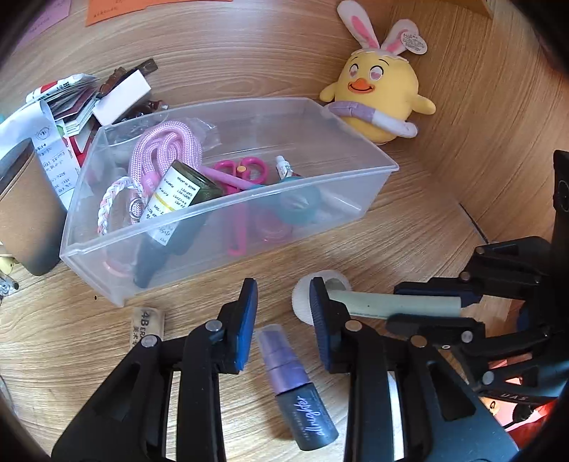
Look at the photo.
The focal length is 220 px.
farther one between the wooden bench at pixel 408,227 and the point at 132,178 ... wooden bench at pixel 408,227
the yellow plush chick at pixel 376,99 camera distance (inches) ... 10
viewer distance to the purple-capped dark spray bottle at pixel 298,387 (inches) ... 4
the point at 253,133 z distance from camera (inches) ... 10
